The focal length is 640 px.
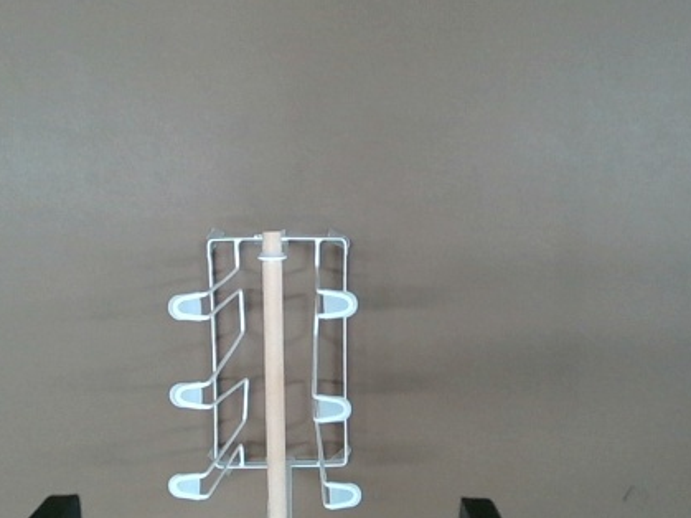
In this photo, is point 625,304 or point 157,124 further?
point 625,304

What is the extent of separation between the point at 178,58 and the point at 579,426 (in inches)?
21.18

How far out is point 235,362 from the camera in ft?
2.050

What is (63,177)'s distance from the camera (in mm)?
597

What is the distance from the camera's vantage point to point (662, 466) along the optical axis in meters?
0.671

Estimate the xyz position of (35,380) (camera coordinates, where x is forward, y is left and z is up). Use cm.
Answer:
(61.0, 30.8, -12.0)

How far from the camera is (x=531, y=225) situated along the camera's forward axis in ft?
2.093

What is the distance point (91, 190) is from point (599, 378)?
537 mm

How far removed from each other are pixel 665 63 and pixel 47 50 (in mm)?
584

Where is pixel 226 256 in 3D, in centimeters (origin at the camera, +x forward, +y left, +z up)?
(61.5, 11.5, 0.2)

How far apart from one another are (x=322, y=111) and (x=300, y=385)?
0.267 m

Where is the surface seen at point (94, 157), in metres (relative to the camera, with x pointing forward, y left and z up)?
(0.599, 0.238, 0.096)

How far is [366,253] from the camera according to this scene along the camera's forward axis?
2.058 feet

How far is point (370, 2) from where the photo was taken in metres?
0.608

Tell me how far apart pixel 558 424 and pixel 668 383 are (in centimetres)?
12.1

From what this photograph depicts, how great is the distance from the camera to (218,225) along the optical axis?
61.3cm

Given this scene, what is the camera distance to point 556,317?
0.648 meters

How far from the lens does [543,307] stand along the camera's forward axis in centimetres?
64.6

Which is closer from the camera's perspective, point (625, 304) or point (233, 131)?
point (233, 131)

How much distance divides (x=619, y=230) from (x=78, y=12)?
55.7 cm
